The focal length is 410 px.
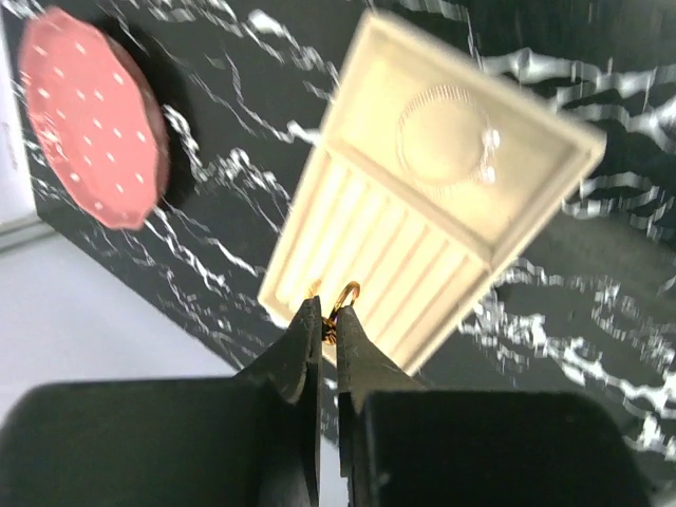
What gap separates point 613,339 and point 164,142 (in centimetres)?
36.6

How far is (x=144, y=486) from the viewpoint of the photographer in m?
0.03

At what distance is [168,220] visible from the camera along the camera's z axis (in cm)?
41.4

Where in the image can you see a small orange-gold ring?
(348,290)

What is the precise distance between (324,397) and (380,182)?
19.1 cm

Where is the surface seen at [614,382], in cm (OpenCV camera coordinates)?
(16.8, 7.7, 24.8)

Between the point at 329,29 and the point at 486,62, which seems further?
the point at 329,29

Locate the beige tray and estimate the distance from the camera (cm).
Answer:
(370,248), 28.5 cm

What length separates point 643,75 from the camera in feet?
0.61

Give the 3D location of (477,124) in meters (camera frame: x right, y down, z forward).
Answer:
(0.076, -0.073, 0.225)

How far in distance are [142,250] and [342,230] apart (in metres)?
0.28

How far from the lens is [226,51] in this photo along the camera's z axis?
0.30 m

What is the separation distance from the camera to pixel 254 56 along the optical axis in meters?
0.29

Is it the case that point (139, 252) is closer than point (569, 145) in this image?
No

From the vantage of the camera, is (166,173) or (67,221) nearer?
(166,173)

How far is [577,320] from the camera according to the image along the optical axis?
245mm

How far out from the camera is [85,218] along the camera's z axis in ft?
1.64

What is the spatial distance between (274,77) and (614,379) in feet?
0.96

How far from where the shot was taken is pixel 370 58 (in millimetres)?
231
